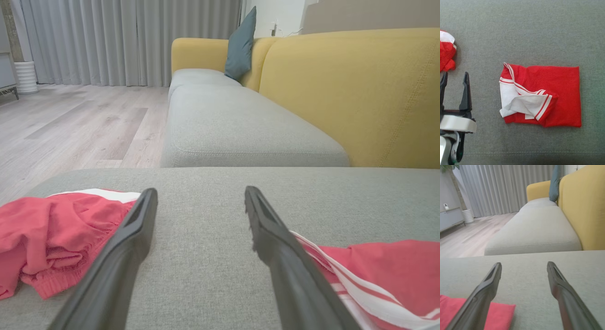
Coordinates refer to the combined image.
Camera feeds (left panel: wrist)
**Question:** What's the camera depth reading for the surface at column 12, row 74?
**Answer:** approximately 2.20 m

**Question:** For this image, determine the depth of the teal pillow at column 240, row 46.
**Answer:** approximately 1.80 m

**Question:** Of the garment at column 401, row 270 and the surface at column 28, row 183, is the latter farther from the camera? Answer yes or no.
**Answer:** yes

